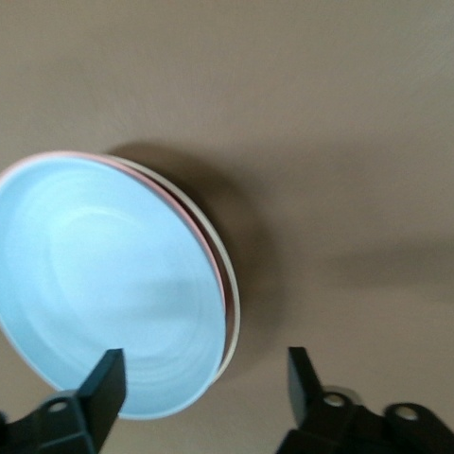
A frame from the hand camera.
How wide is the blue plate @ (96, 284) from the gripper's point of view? 18.8 centimetres
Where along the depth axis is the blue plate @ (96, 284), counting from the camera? 26.9 centimetres
